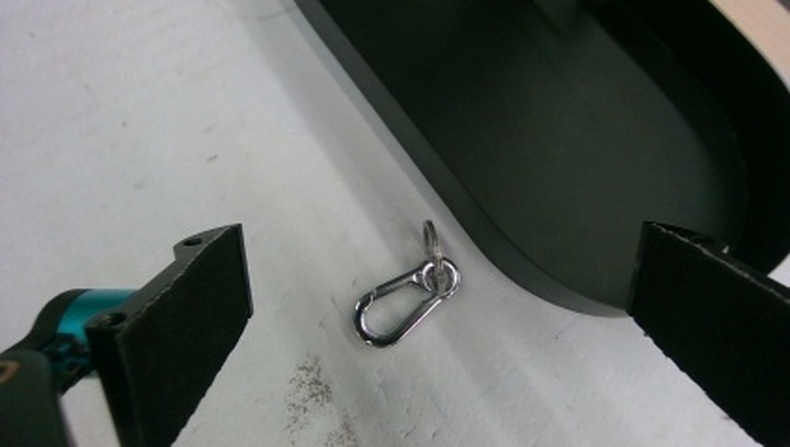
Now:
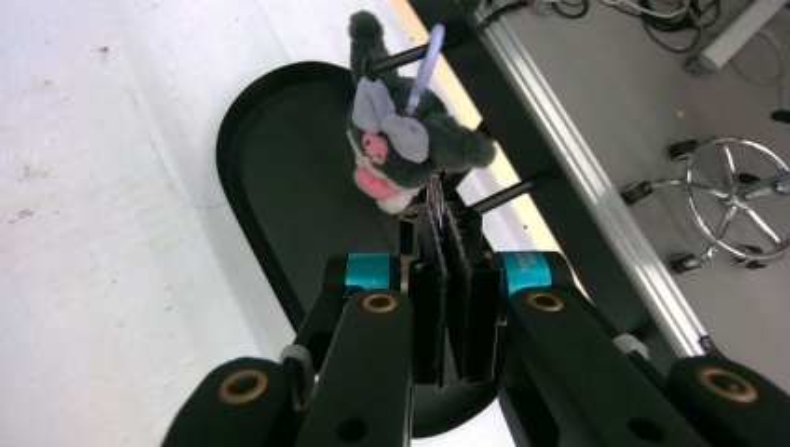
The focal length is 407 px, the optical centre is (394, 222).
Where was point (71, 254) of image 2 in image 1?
[57, 87]
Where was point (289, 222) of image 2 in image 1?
[385, 29]
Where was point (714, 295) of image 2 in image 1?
out of view
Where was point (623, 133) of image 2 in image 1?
hidden
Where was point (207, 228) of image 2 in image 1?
[262, 43]
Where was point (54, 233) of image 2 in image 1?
[29, 60]
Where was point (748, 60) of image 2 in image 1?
out of view
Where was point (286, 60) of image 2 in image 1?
out of view
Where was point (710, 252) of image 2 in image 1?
out of view
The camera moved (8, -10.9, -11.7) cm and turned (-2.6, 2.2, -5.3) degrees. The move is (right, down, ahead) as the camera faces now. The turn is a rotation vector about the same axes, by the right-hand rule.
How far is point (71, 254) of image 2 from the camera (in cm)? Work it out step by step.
In image 1: (57, 87)
Lens distortion: small
Without the rotation = (57, 87) rotated by (2.6, -2.2, 5.3) degrees = (39, 28)
Parallax in y = 28 - 254 = -226 px
Pixels from centre = 28 - 222 = -194 px
Depth = (focal length * move down - pixels from centre * move ahead) / parallax = (407 * (-10.9) - (-194) * (-11.7)) / (-226) = (-4436.3 - 2269.8) / (-226) = -6706.1 / (-226) = 29.7 cm
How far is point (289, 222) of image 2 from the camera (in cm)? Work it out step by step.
In image 1: (385, 29)
Lens distortion: small
Without the rotation = (385, 29) rotated by (2.6, -2.2, 5.3) degrees = (388, 5)
Parallax in y = 5 - 222 = -217 px
Pixels from centre = 5 - 222 = -217 px
Depth = (focal length * move down - pixels from centre * move ahead) / parallax = (407 * (-10.9) - (-217) * (-11.7)) / (-217) = (-4436.3 - 2538.9) / (-217) = -6975.2 / (-217) = 32.1 cm
